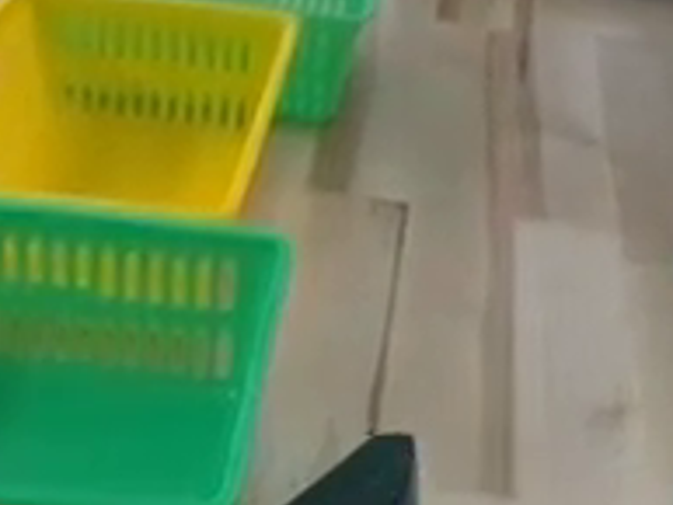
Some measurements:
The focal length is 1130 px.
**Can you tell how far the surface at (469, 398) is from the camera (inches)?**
14.6 inches.

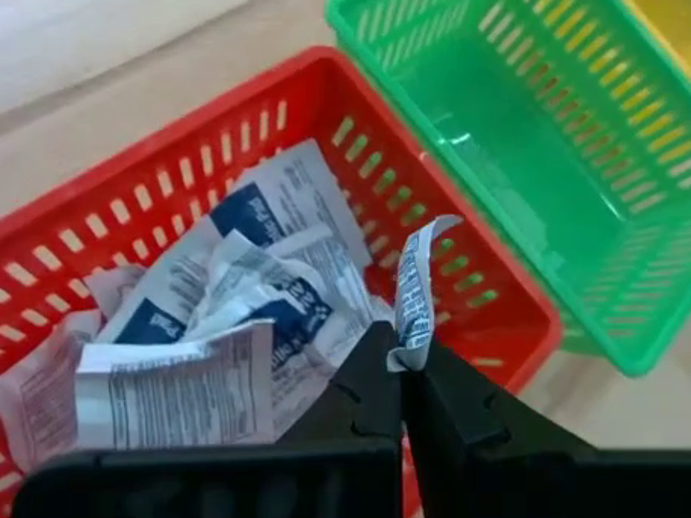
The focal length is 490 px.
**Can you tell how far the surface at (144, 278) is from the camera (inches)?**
5.4 inches.

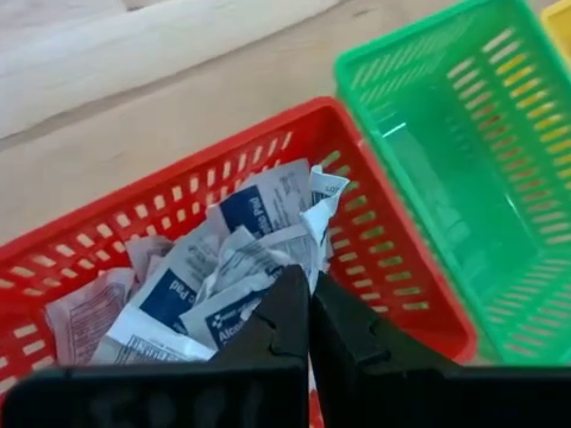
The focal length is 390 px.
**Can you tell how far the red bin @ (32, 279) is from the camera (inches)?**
5.2 inches.

